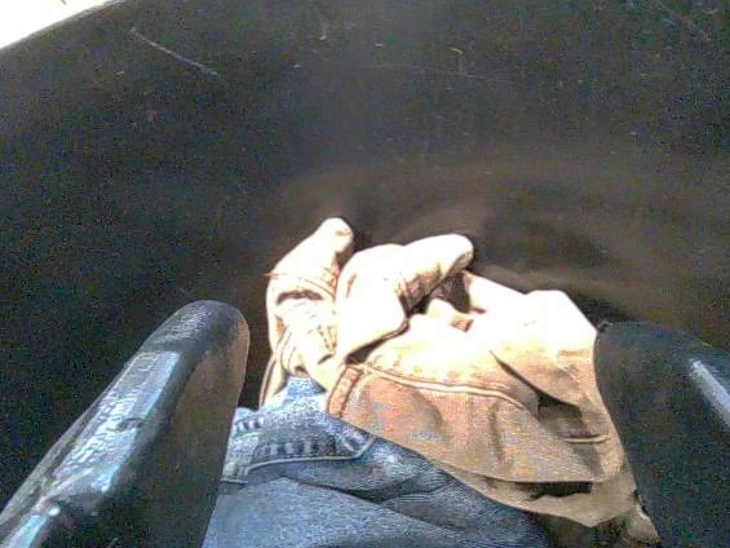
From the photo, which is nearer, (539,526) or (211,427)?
(211,427)

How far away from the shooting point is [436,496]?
195 mm

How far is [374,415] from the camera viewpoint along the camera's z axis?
7.52 inches

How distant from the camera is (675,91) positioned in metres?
0.13

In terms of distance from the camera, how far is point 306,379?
217mm

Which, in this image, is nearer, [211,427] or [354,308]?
[211,427]

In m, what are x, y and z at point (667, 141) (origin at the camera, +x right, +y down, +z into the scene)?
(0.086, -0.038, 0.147)

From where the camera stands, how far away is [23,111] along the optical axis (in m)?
0.17

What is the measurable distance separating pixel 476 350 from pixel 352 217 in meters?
0.08

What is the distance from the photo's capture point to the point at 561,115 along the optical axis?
16.3cm

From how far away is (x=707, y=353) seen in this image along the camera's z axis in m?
0.08

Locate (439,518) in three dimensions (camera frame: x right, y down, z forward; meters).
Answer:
(0.028, 0.092, 0.195)

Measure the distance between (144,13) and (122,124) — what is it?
0.04 meters

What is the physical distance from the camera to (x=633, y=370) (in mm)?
88

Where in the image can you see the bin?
[114,136]

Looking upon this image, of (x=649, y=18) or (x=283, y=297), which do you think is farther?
(x=283, y=297)

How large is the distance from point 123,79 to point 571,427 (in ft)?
0.66

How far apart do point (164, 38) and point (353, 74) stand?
0.06 metres
